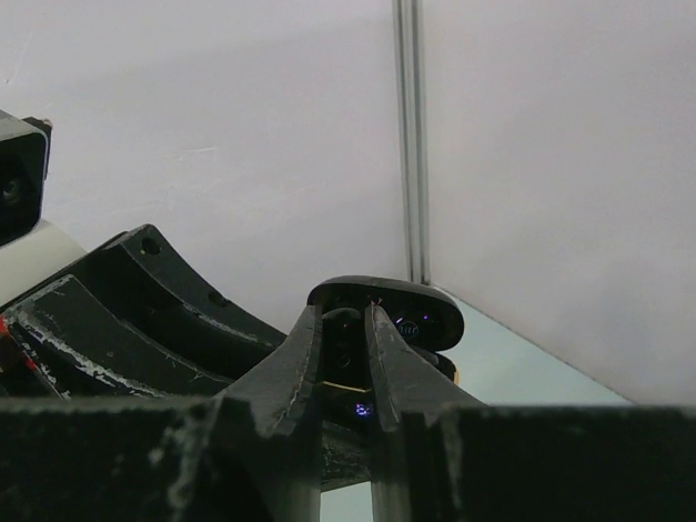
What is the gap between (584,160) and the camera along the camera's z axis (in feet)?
1.81

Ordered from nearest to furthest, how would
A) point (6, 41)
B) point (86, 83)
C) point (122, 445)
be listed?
point (122, 445) → point (6, 41) → point (86, 83)

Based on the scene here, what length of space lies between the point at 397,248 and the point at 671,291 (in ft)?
1.44

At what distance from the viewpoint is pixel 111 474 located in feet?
0.10

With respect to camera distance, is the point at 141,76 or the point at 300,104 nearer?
the point at 141,76

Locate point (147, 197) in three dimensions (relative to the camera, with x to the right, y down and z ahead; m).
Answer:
(-0.248, -0.079, 0.587)

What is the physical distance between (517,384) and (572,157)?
305mm

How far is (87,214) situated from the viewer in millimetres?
557

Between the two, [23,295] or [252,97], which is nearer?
[23,295]

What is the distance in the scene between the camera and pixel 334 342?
14.5 cm

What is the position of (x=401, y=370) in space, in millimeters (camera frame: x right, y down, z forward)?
(10, 21, 93)

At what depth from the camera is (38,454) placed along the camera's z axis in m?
0.03

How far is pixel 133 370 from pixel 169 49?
1.640 feet

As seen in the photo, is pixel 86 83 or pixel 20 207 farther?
pixel 86 83

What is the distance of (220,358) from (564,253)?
56.0 centimetres

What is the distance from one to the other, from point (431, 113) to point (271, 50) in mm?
264

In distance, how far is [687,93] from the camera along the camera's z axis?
0.44 m

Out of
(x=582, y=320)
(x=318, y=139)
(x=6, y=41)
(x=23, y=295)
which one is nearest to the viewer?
(x=23, y=295)

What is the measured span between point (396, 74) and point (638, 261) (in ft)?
1.39

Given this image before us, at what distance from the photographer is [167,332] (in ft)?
0.56

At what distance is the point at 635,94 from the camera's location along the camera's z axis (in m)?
0.48

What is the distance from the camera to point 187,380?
14.8 centimetres

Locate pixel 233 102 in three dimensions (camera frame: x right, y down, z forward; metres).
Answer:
(-0.144, -0.200, 0.602)
